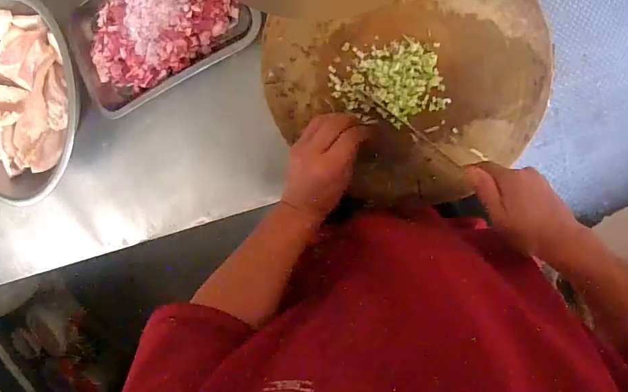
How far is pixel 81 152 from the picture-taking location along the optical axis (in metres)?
0.672

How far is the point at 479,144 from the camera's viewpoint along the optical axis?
491 millimetres

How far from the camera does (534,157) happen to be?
1273 mm

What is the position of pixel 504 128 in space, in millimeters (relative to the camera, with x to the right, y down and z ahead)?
(239, -83, 480)

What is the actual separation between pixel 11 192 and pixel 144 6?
43.0 cm

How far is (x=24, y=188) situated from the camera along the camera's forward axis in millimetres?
616

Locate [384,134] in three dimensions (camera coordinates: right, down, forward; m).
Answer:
(0.087, -0.076, 0.510)

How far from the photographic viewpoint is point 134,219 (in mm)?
694

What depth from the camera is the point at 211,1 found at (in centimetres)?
51.6

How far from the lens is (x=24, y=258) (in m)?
0.777

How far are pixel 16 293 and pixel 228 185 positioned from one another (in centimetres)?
172.3

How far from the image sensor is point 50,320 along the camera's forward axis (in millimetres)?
1584

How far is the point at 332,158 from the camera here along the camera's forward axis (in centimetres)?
45.9

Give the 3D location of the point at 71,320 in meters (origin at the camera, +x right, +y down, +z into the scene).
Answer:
(-1.088, 0.567, 1.583)

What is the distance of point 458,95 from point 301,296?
0.301 m
